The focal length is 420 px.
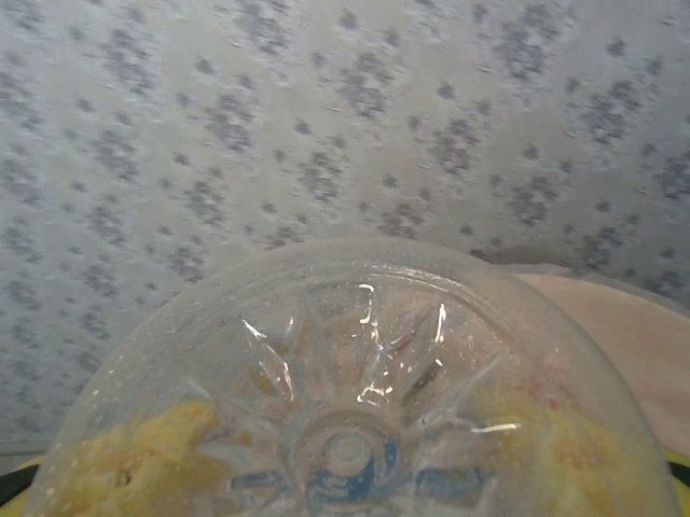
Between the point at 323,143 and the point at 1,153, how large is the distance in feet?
0.995

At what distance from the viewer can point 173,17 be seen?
0.995 ft

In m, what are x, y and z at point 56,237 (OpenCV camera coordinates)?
(-0.308, -0.023, 0.444)

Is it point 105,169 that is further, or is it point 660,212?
point 105,169

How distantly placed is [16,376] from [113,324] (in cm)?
24.0

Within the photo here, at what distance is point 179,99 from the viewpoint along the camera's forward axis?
340 mm

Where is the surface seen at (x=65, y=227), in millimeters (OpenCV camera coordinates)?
(-293, -33, 434)

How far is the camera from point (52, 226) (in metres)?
0.435

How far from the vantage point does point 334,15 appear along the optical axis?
0.293 m

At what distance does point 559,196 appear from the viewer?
36.0cm

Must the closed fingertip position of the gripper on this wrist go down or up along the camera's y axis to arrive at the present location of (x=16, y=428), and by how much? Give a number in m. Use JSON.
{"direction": "down", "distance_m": 0.257}

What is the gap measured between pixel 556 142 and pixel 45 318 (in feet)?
1.994

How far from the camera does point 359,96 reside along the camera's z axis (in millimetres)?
325

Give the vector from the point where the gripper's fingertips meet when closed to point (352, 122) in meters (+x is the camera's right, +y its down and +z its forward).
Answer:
(0.003, -0.145, 0.245)

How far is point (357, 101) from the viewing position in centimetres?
32.7

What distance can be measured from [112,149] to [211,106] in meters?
0.108

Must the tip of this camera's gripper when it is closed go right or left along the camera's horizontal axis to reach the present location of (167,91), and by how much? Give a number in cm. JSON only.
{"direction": "left", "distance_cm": 14.5}

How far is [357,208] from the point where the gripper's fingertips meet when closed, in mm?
305

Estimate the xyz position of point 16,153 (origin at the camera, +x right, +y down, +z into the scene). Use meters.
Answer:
(-0.305, -0.098, 0.385)

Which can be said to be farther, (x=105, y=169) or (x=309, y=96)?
(x=105, y=169)

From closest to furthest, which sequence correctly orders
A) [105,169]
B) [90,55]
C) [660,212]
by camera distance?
[90,55] < [660,212] < [105,169]

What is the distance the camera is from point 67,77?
1.106 feet

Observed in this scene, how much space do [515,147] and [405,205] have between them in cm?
10.2

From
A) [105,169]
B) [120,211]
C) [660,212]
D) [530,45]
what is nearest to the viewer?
[530,45]

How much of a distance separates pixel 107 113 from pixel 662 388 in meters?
0.457

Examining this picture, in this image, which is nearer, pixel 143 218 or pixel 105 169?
pixel 105 169

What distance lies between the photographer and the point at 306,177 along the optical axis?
1.220 feet
